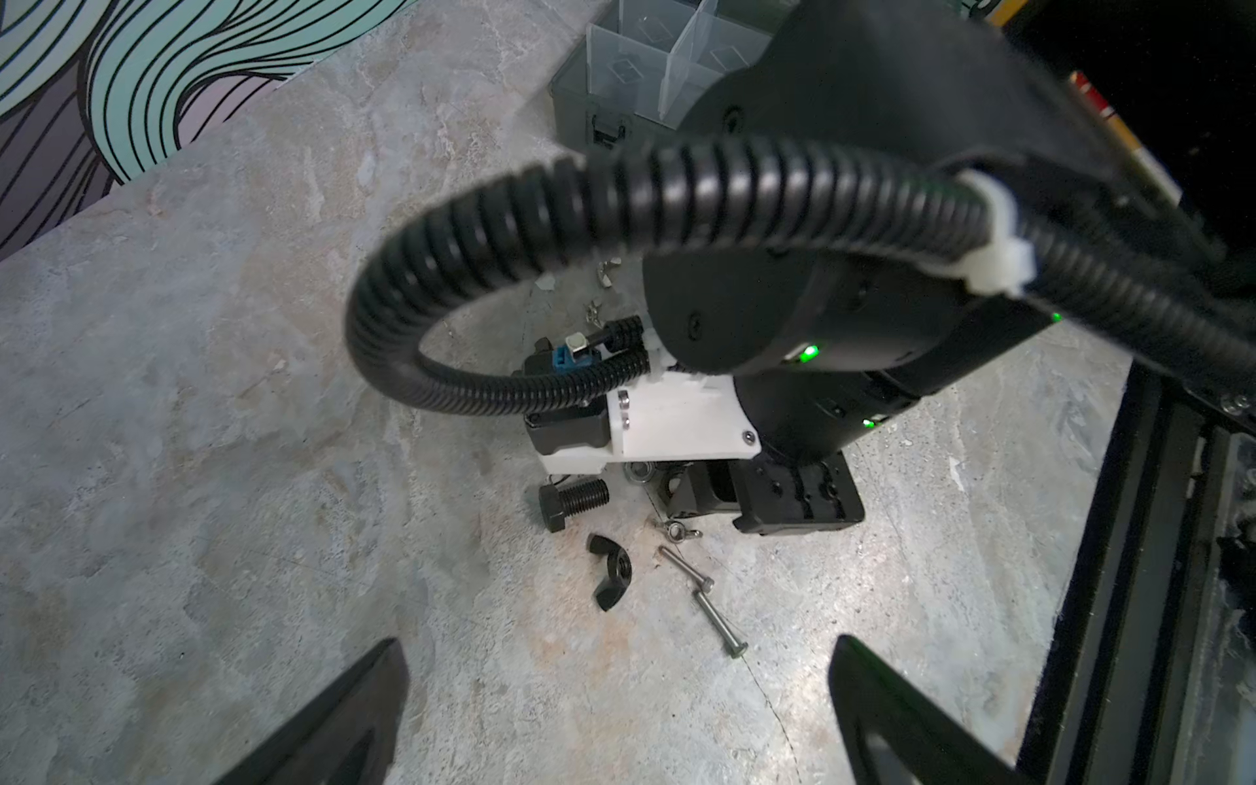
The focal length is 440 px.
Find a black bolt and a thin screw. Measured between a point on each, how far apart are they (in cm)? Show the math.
Black bolt: pixel (564, 502), depth ≈ 26.4 cm
Thin screw: pixel (734, 644), depth ≈ 25.1 cm
Offset in the image plane ≈ 12.2 cm
Depth offset = 26.4 − 25.1 = 1.3 cm
Straight-line distance = √(offset in the image plane² + depth offset²) = √(12.2² + 1.3²) = 12.3 cm
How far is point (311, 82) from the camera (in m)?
0.397
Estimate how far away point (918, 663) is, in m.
0.257
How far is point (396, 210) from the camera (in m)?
0.354
